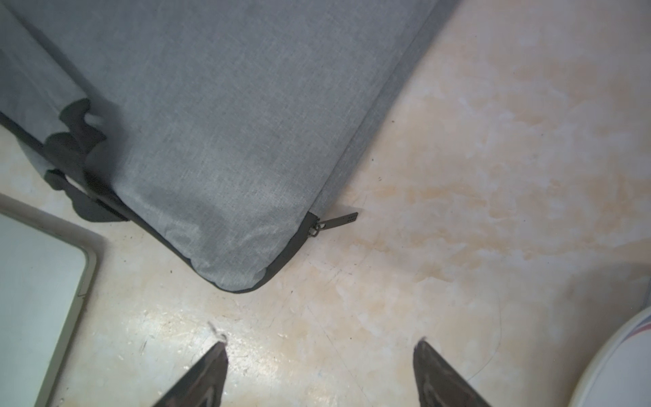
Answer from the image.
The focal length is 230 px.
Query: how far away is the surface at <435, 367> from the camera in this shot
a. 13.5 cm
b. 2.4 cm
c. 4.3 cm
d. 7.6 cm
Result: d.
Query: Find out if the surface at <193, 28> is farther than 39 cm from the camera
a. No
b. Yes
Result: a.
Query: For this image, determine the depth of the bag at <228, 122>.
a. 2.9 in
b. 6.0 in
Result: b.
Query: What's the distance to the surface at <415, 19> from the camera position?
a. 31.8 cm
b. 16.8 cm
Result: b.
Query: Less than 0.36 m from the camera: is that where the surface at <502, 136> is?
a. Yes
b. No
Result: a.
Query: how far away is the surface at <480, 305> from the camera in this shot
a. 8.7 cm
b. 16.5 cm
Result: b.
